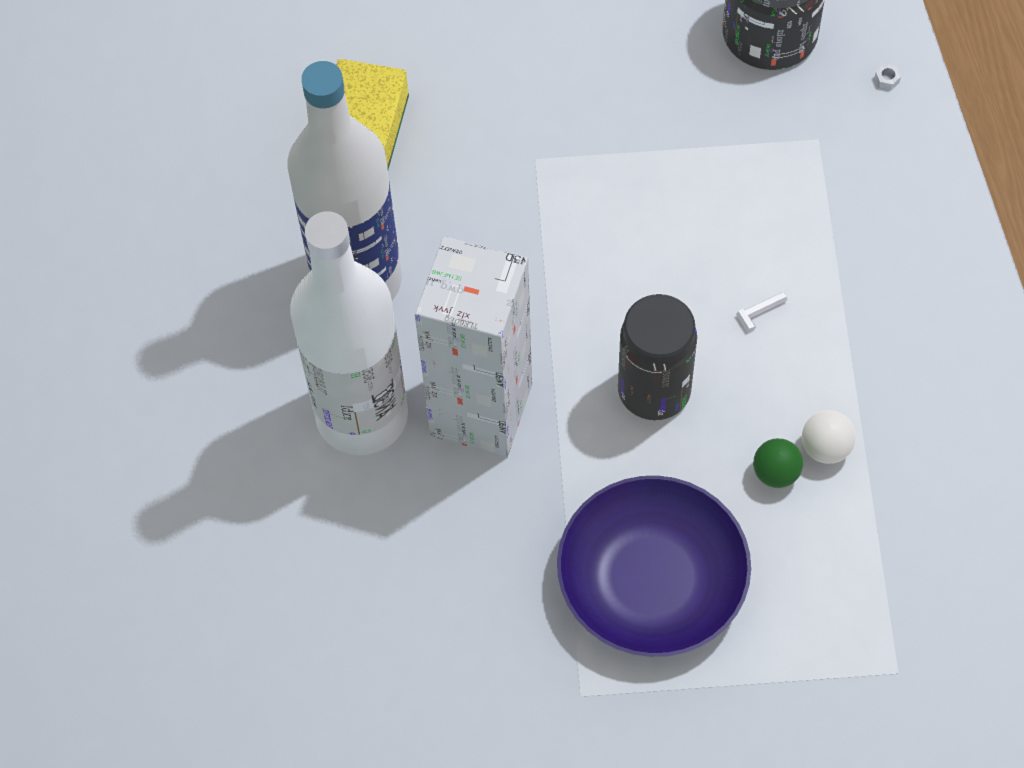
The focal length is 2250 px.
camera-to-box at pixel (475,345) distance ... 5 feet
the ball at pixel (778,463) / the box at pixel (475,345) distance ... 1 foot
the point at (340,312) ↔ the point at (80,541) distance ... 1 foot
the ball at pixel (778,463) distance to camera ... 6 feet
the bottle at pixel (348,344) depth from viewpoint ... 5 feet
